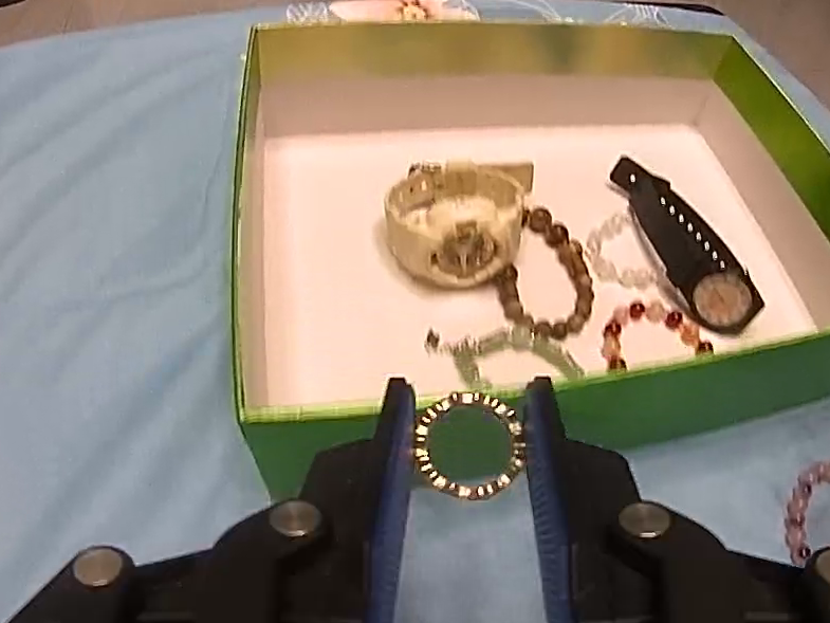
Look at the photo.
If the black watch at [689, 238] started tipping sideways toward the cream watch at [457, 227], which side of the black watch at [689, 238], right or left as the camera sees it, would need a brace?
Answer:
left
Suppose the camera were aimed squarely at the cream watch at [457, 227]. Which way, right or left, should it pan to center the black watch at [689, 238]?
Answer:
right
